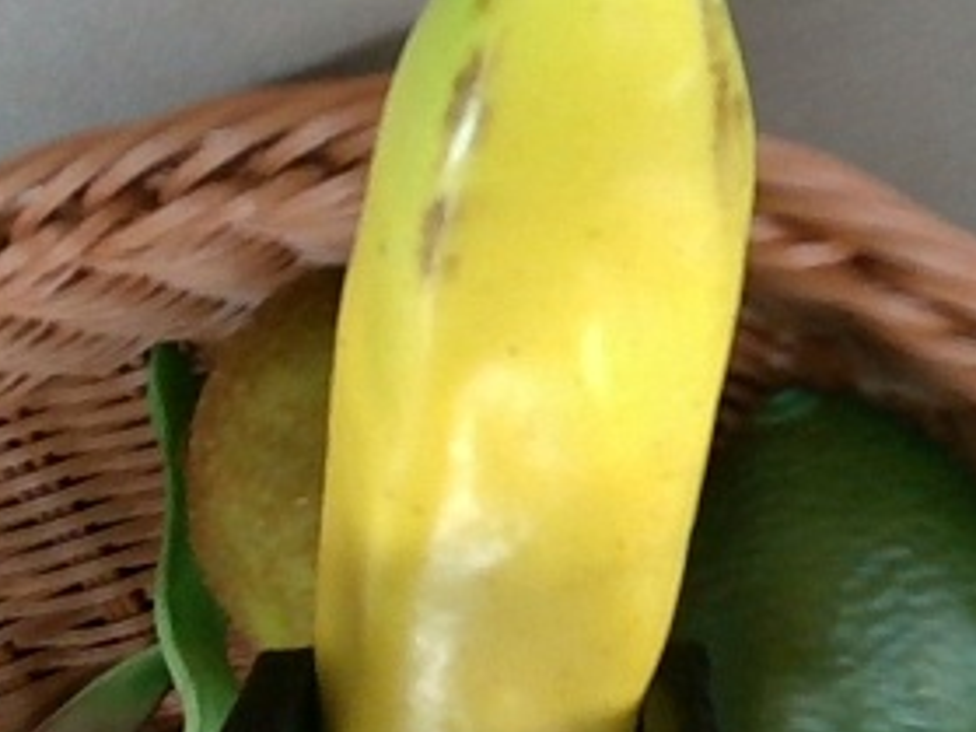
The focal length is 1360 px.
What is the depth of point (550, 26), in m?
0.113
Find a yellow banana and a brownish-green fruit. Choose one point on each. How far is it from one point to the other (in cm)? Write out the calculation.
Yellow banana: pixel (547, 260), depth ~ 11.8 cm
Brownish-green fruit: pixel (260, 418), depth ~ 20.0 cm
Difference in the image plane ~ 5.1 cm
Depth difference = 20.0 - 11.8 = 8.2 cm
Total distance = sqrt(difference in the image plane**2 + depth difference**2) = sqrt(5.1**2 + 8.2**2) = 9.7 cm
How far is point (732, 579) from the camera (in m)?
0.188
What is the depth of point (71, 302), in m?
0.206
